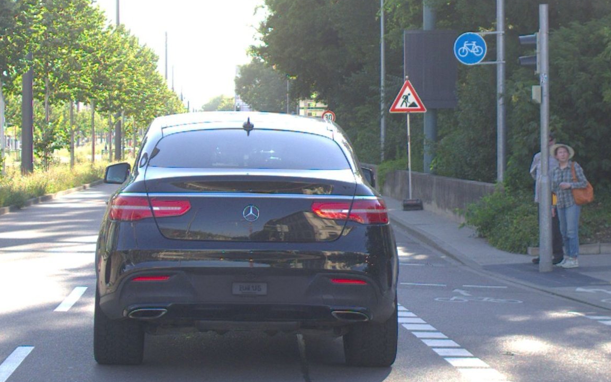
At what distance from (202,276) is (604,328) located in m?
6.07

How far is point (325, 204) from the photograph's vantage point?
10.9 metres

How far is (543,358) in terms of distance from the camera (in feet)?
43.3

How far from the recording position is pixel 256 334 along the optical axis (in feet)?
36.7

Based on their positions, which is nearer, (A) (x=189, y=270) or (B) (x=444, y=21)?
(A) (x=189, y=270)

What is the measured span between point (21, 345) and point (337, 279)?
137 inches

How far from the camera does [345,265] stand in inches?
427

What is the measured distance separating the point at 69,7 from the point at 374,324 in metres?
48.8

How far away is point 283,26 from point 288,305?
2707 inches

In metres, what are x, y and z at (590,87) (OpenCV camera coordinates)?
(4.50, -1.63, 28.73)

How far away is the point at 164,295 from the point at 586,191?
14.0 m

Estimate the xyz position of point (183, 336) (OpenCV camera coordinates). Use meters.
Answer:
(-0.79, 0.93, 11.69)

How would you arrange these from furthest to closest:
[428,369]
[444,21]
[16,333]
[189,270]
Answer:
1. [444,21]
2. [16,333]
3. [428,369]
4. [189,270]

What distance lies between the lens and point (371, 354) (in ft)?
37.7

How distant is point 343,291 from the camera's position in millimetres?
10732

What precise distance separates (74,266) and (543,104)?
1007 cm

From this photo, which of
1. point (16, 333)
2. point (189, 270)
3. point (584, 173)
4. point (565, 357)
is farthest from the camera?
point (584, 173)

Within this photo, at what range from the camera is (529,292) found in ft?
67.5

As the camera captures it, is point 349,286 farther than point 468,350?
No

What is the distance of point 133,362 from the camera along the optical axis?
449 inches

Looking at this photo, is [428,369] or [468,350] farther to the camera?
[468,350]

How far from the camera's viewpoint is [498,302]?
18.6m

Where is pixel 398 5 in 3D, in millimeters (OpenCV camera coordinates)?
(2646, -5268, 51853)
